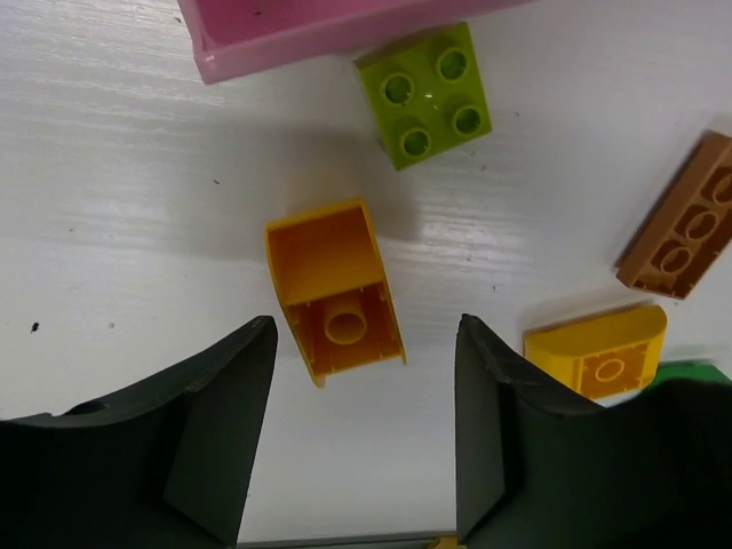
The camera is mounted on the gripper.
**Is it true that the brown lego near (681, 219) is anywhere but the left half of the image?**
yes

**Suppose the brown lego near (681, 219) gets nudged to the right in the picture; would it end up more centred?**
no

